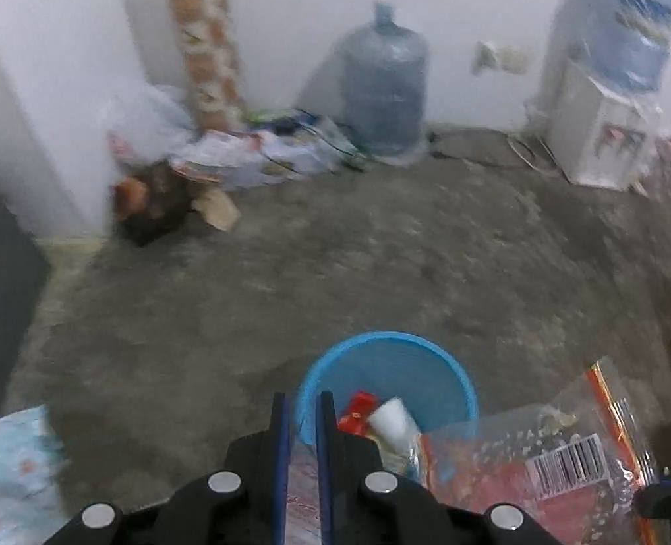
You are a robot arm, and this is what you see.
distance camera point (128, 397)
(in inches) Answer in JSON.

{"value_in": 30.1}

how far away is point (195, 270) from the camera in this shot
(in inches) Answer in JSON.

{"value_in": 38.4}

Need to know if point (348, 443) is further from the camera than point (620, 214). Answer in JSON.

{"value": false}

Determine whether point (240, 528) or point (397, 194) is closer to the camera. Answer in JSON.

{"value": "point (240, 528)"}

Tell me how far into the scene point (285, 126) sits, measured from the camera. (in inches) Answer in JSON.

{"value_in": 46.7}

